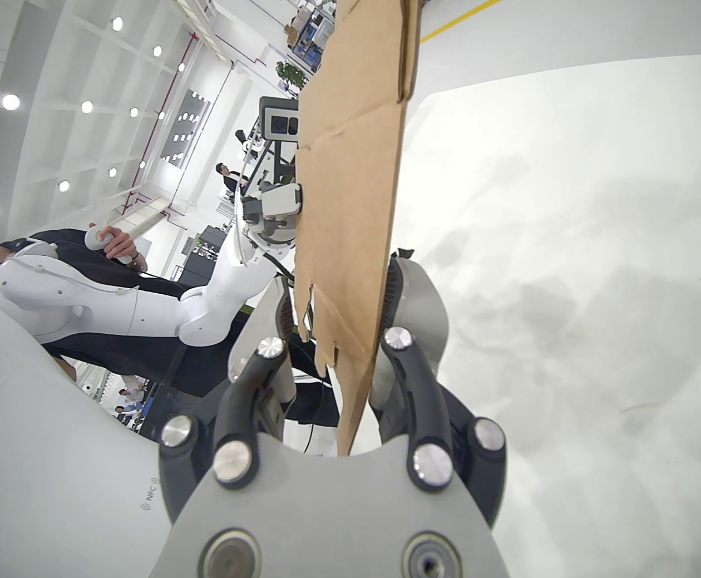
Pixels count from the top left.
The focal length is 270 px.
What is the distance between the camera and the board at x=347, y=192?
I'd estimate 11.1 cm.

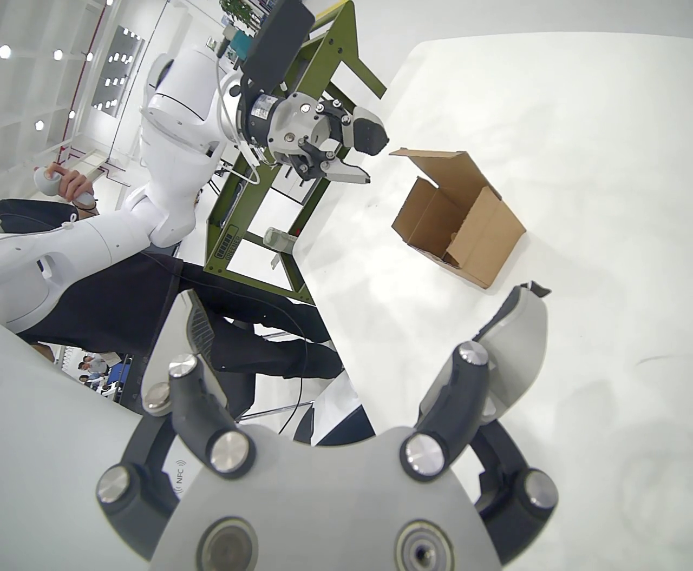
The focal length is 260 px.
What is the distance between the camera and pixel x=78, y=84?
I'd estimate 435.5 cm.

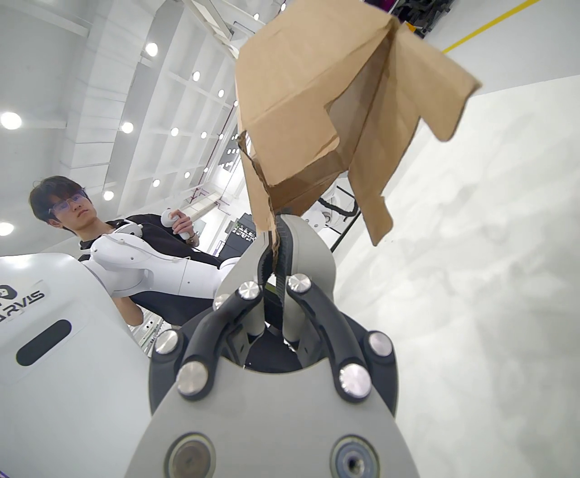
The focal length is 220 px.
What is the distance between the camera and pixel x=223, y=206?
I'd estimate 632.0 cm.

